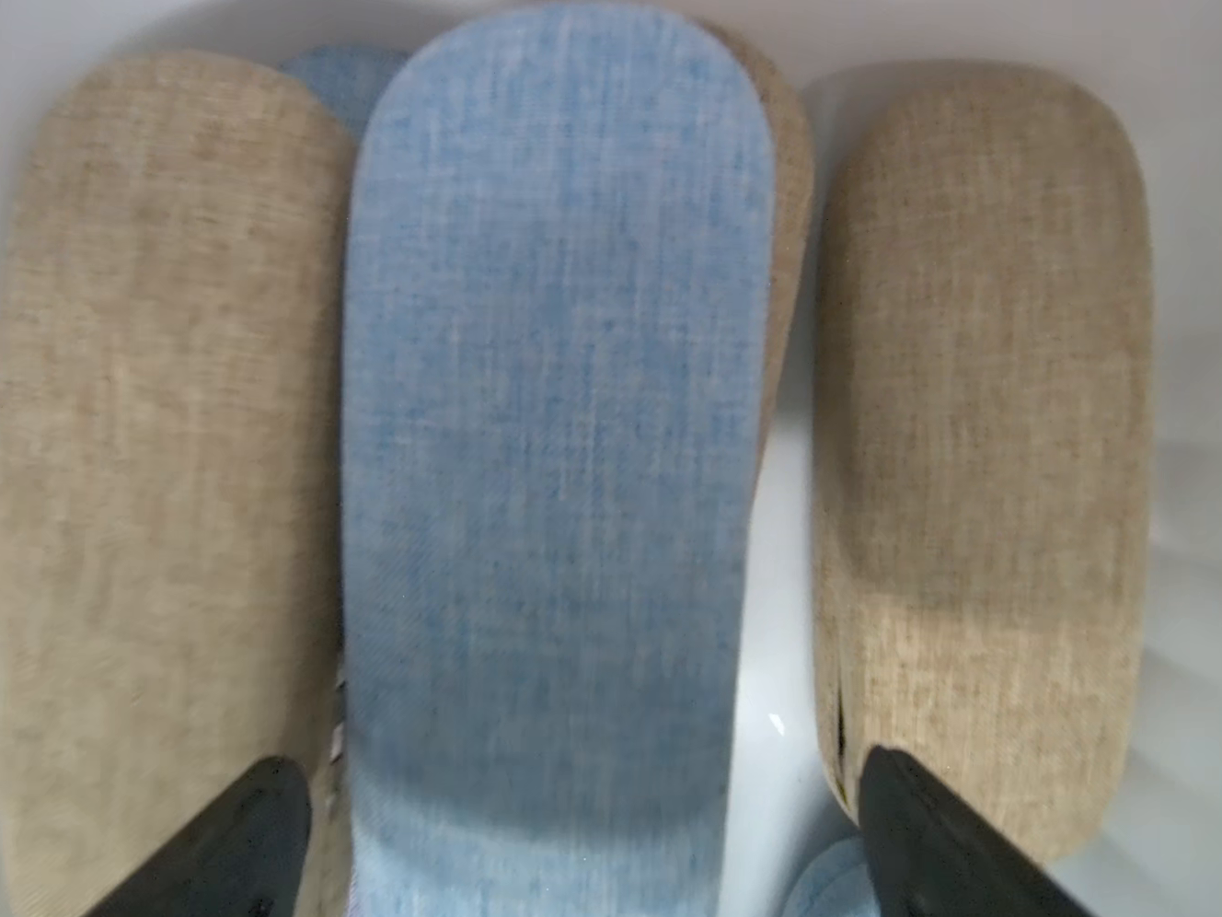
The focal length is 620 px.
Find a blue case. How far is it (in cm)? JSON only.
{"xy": [547, 418], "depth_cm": 7.8}
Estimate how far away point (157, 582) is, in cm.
9.6
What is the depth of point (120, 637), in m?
0.098
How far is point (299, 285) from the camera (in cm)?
8.9
